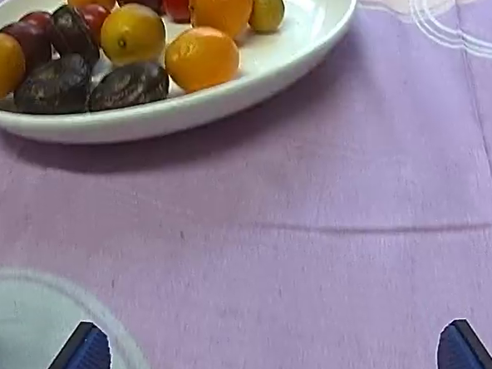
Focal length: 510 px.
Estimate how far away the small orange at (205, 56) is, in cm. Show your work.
Real size: about 3.7 cm
Edge pixels: (165, 68), (237, 47)
Apparent size = sqrt((237 - 165)^2 + (68 - 47)^2) = 75 px
Distance = focal length * real size / apparent size = 510 * 3.7 / 75 = 25.2 cm
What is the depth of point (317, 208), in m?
0.212
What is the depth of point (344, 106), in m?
0.259
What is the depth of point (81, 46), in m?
0.265
